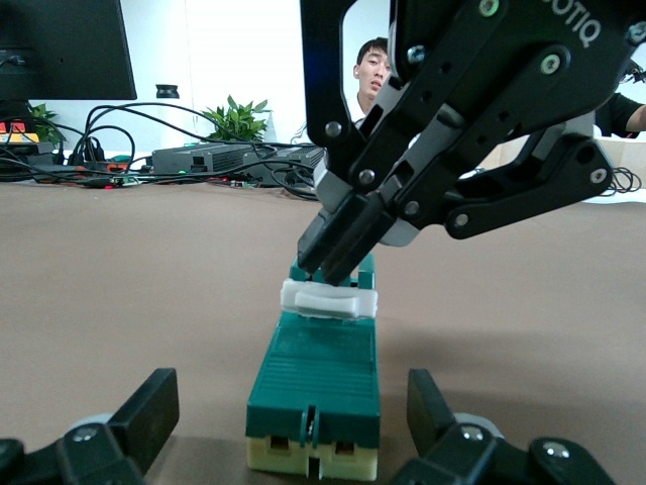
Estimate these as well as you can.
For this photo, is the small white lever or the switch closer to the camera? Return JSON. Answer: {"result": "switch"}
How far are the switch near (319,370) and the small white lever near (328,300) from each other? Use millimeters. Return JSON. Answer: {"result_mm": 31}
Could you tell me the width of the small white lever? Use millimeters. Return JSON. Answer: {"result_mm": 13}
